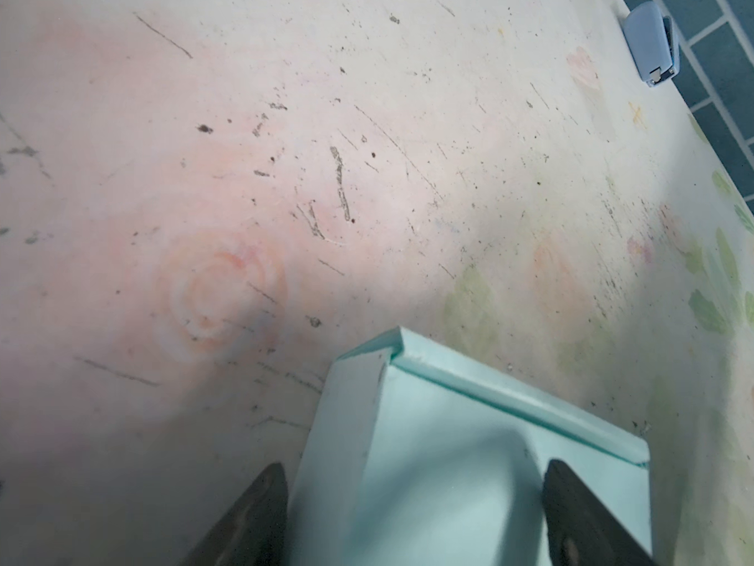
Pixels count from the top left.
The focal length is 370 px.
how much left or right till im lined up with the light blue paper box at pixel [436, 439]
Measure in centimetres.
right 0.6 centimetres

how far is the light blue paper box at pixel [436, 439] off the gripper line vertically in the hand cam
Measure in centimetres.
up 1.9 centimetres

